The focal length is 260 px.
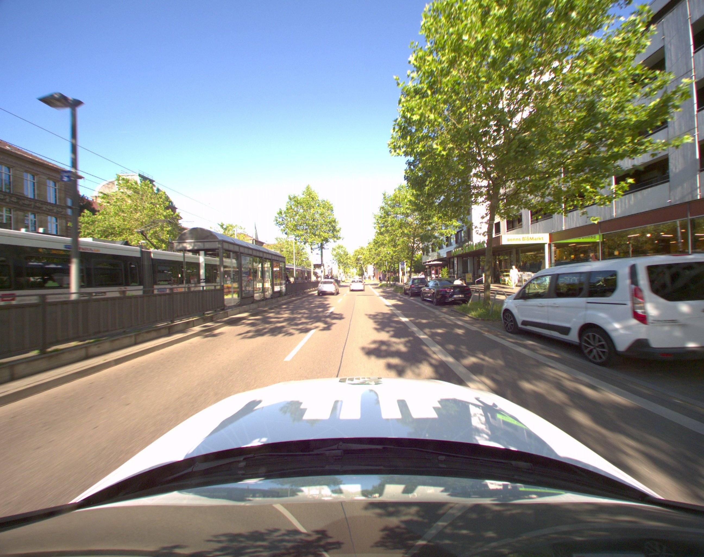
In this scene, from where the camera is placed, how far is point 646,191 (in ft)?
47.5

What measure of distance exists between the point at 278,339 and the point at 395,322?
4126 mm

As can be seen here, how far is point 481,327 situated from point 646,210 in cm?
1474

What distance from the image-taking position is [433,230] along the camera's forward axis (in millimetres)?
24828

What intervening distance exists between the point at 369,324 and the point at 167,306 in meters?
5.71

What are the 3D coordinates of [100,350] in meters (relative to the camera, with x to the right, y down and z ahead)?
(-4.81, 1.35, 4.94)

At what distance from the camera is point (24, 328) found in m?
3.98

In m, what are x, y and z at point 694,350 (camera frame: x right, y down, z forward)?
(4.77, 1.02, 3.72)

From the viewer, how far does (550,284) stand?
5727 millimetres

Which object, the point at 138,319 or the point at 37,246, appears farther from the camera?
the point at 37,246

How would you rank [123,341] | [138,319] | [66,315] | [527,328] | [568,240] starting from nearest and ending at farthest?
[66,315]
[123,341]
[138,319]
[527,328]
[568,240]

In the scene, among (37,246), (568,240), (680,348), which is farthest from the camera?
(568,240)

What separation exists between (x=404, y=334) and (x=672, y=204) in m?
14.1

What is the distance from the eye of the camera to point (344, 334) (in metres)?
7.32

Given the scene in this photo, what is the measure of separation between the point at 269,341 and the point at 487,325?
21.4 ft

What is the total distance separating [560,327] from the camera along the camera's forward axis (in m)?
5.36

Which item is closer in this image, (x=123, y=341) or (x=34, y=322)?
(x=34, y=322)

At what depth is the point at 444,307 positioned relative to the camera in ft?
42.4

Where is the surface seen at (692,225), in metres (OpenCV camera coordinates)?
(16.36, -2.49, 12.84)

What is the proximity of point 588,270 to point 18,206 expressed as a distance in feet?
163

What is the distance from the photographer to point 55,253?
10.4 meters

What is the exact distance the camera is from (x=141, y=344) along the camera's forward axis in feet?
18.9

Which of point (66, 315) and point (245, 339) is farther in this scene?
point (245, 339)
